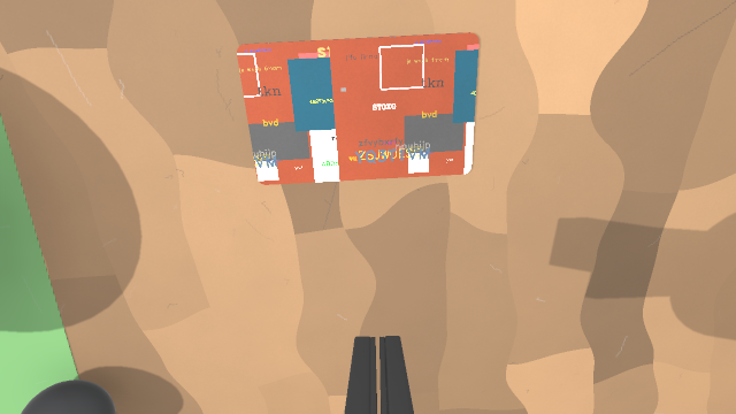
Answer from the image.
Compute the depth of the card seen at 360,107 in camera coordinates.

Approximately 6.9 inches.

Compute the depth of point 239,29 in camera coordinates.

Approximately 6.4 inches.

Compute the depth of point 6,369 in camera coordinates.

Approximately 8.9 inches.

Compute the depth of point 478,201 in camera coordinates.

Approximately 7.7 inches.

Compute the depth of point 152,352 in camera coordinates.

Approximately 8.9 inches.

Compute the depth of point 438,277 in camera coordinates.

Approximately 8.3 inches.

